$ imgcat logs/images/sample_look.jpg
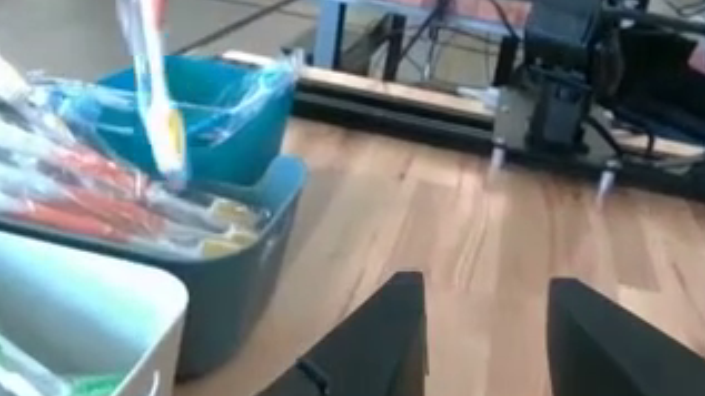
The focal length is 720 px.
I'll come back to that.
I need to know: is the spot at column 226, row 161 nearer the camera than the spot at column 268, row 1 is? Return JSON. {"value": true}
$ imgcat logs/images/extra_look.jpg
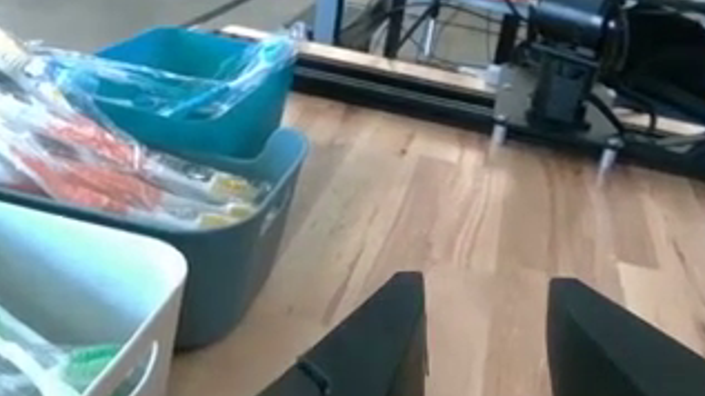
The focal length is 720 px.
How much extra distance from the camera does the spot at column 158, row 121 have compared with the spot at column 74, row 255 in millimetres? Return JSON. {"value_mm": 148}
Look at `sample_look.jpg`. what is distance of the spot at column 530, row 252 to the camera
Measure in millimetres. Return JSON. {"value_mm": 541}
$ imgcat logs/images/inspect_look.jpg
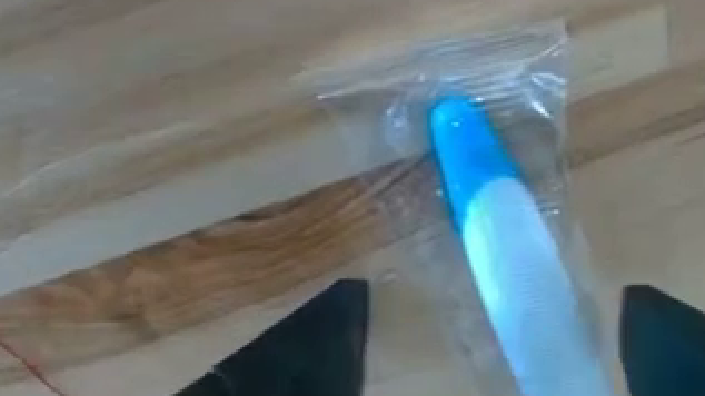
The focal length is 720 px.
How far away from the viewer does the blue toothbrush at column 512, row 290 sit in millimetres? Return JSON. {"value_mm": 96}
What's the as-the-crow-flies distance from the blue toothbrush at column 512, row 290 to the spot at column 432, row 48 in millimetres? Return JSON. {"value_mm": 35}
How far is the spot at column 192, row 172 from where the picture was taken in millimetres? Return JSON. {"value_mm": 88}
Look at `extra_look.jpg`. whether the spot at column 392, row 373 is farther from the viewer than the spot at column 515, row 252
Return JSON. {"value": false}
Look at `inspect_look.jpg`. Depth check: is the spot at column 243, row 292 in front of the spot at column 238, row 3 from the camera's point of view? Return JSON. {"value": false}
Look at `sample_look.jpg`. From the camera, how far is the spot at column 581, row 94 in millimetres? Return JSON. {"value_mm": 670}
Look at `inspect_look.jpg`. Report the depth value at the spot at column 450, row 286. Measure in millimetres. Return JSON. {"value_mm": 101}
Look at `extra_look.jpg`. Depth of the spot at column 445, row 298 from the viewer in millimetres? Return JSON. {"value_mm": 443}
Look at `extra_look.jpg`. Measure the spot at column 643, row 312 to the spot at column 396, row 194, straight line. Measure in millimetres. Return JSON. {"value_mm": 204}
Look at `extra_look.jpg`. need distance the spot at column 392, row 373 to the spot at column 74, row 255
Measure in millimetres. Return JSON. {"value_mm": 269}
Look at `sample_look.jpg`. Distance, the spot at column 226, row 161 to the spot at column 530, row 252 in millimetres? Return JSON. {"value_mm": 235}
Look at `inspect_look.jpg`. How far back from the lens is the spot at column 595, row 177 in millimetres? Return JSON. {"value_mm": 93}
